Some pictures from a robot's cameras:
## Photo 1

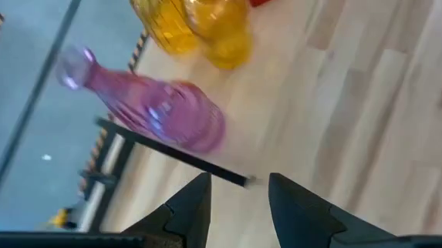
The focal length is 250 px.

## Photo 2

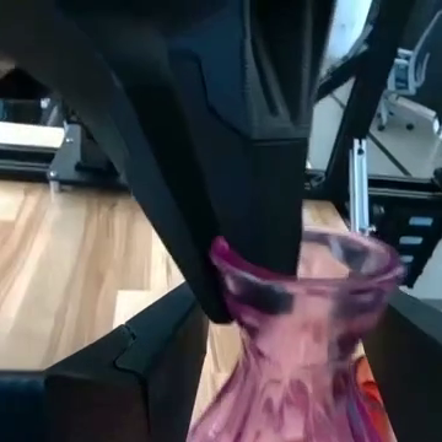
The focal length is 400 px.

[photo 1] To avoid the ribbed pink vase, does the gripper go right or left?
Right
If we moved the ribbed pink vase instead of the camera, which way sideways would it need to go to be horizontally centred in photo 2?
Left
